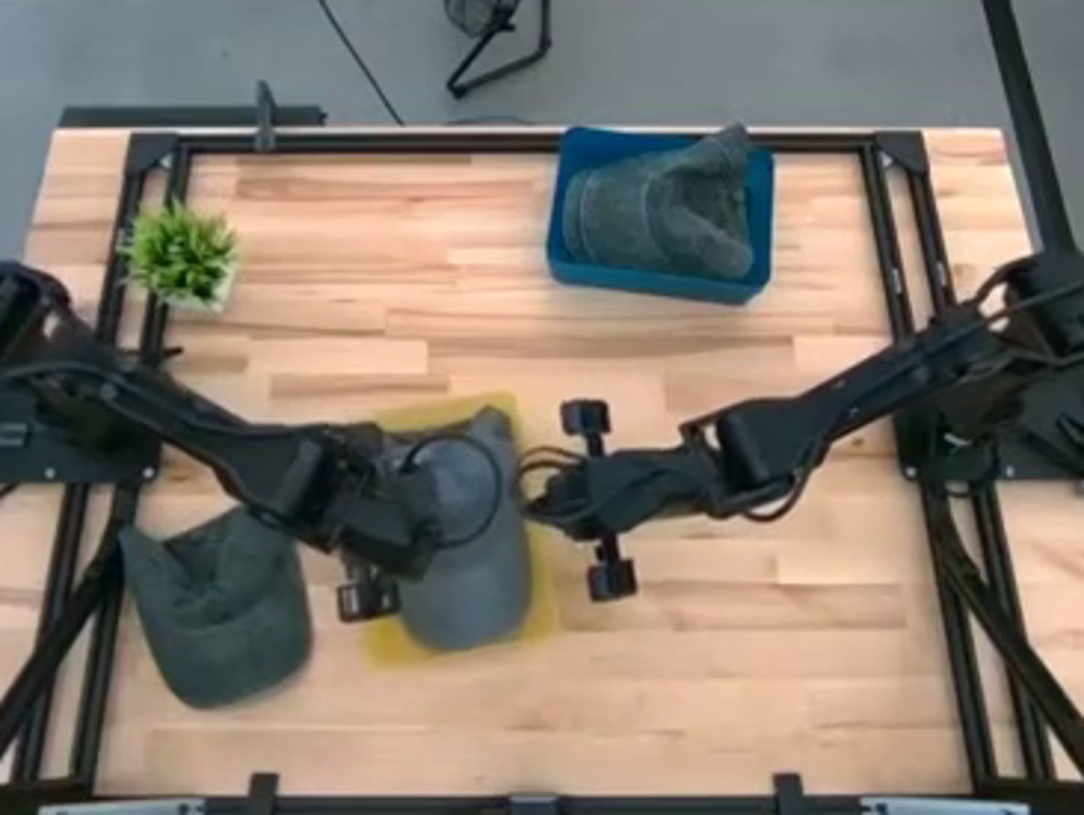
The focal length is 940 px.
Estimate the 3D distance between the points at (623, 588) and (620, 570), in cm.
1.5
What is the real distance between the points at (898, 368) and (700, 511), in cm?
20.8
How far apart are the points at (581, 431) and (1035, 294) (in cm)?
38.6
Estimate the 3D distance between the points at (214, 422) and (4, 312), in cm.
16.6
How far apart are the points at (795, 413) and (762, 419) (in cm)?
2.7
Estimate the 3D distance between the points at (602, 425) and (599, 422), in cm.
0.5
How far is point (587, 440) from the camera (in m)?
0.89
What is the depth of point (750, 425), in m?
0.76
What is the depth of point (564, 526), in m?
0.80
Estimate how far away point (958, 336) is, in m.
0.67
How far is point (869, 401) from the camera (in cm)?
70.5
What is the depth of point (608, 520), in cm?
81.0
